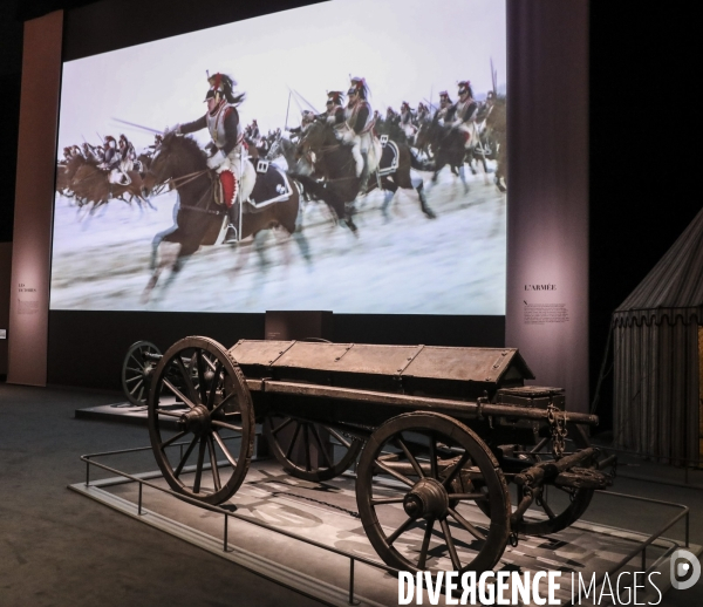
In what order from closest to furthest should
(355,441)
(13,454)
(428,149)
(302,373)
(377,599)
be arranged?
(377,599)
(302,373)
(355,441)
(13,454)
(428,149)

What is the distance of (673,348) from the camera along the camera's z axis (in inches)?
257

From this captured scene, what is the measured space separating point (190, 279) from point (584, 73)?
6.09 metres

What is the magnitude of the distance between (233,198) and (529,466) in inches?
296

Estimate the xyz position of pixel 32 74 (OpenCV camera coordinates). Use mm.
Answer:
(-5932, -4255, 13055)

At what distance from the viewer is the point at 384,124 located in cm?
887

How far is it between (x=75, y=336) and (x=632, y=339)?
9.22m

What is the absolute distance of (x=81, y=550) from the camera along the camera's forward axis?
152 inches

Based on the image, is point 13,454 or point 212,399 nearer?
point 212,399

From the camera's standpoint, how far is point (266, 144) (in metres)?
9.93

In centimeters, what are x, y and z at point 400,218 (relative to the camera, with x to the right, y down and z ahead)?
(60, -104, 862)

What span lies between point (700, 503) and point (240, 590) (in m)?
3.74

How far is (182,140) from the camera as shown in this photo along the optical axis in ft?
35.6

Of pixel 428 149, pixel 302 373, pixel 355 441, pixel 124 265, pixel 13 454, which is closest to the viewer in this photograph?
pixel 302 373

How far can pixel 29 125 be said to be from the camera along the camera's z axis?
1297 centimetres

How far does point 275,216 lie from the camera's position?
31.8ft

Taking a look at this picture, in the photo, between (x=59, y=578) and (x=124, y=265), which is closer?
(x=59, y=578)

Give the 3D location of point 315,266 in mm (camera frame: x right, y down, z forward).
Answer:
(-468, -483, 9195)

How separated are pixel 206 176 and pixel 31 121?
4.70 m

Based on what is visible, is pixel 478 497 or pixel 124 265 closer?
pixel 478 497

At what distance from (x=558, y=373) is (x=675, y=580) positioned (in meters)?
4.12

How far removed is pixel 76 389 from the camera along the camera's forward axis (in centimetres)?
1224

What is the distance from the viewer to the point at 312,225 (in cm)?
930
